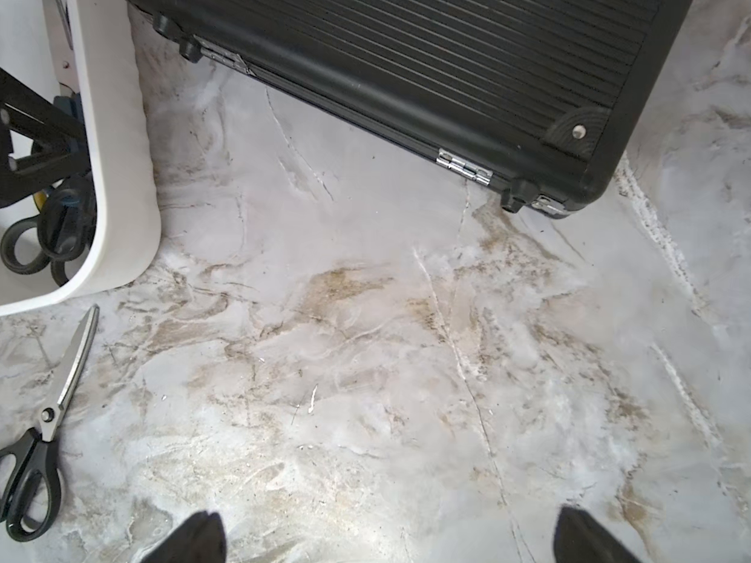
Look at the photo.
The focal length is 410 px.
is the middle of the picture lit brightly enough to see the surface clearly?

yes, it's well lit

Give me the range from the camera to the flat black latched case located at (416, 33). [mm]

206

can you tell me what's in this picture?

a marble-patterned surface seen from above, with a black ridged case at the top, a white bin holding scissors and other tools at the left, a loose pair of black-handled scissors below it, and two blurry dark gripper tips at the bottom edge.

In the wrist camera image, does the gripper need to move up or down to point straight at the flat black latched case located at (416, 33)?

up

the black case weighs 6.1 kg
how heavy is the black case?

6.1 kg

